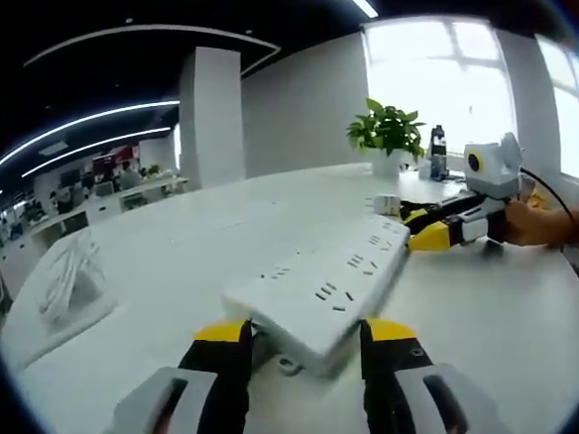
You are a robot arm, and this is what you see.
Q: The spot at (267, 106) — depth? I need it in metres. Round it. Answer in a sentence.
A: The camera sees the spot at (267, 106) at a depth of 3.1 m.
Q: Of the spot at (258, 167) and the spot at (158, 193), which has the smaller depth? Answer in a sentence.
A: Of the two, the spot at (258, 167) and the spot at (158, 193), the one nearest the camera is the spot at (158, 193).
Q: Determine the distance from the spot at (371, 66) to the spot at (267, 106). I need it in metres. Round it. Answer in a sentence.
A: The 3D distance between the spot at (371, 66) and the spot at (267, 106) comes to 1.8 m.
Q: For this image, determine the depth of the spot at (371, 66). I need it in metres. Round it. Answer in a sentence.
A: The distance from the camera to the spot at (371, 66) comes out to 1.9 m.
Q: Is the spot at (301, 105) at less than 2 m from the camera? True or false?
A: false
